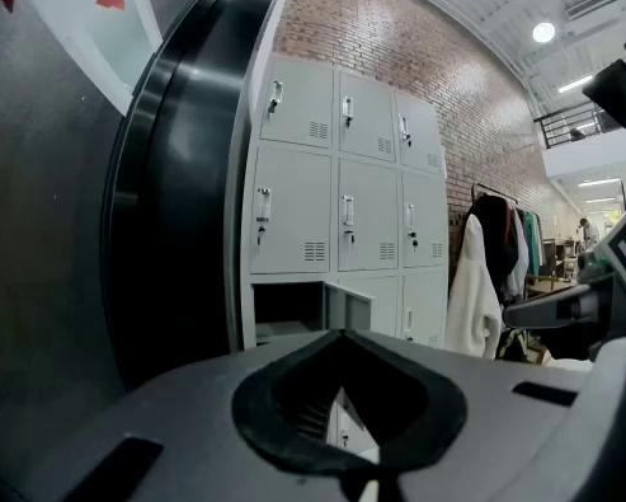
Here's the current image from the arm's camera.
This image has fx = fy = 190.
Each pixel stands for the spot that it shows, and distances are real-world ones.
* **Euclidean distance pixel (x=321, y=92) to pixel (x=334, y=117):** 12.5 cm.
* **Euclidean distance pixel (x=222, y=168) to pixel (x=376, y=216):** 53.2 cm.
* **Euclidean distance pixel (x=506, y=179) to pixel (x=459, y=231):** 147.6 cm.
